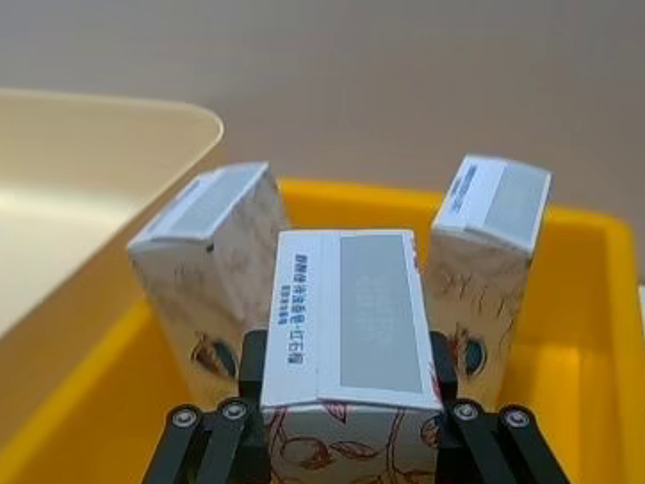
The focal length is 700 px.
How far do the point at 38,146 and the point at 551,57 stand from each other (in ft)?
1.086

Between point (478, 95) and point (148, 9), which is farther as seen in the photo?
point (148, 9)

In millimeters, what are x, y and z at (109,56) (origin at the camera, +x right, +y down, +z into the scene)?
(-133, -116, 428)

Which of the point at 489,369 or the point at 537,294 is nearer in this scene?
the point at 489,369

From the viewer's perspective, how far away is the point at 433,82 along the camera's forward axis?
14.56 inches

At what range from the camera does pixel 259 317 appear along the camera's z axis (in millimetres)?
256

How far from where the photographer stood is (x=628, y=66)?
0.335m

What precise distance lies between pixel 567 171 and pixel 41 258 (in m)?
0.309

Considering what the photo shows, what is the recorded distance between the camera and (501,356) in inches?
9.94

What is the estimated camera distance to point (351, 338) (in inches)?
5.99

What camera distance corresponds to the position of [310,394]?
14.3 cm

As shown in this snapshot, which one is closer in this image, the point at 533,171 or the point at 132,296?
the point at 533,171

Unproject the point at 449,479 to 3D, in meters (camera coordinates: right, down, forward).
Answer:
(0.027, 0.050, 0.150)

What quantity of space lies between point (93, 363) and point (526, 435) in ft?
0.481

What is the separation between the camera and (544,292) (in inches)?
12.56

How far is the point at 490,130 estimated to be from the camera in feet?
1.226

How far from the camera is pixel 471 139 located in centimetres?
38.0

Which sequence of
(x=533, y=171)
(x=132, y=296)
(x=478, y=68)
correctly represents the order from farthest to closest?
(x=478, y=68)
(x=132, y=296)
(x=533, y=171)

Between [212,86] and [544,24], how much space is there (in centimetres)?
19.0

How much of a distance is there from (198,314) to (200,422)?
0.334 ft

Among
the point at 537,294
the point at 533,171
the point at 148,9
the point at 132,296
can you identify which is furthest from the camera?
the point at 148,9

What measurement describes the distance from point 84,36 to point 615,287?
1.109 ft

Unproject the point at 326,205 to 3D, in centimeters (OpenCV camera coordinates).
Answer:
(0.2, -1.8, 33.6)
